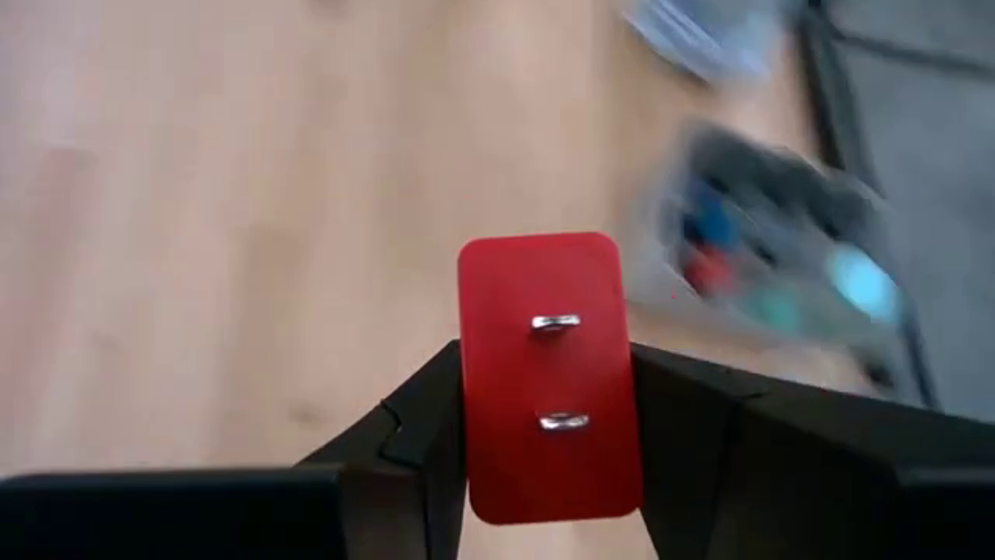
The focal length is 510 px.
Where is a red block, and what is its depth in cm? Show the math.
Position in the image: (548, 374)
Opposite edges: (538, 235), (557, 519)
Size in pixels = √((557 − 538)² + (519 − 235)²) = 285 px
True size ≈ 4.7 cm
Depth = focal length × true size / size in pixels = 510 × 4.7 / 285 = 8.4 cm
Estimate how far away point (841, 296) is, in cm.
34.8
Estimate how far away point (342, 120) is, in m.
0.39
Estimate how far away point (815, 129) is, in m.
0.53
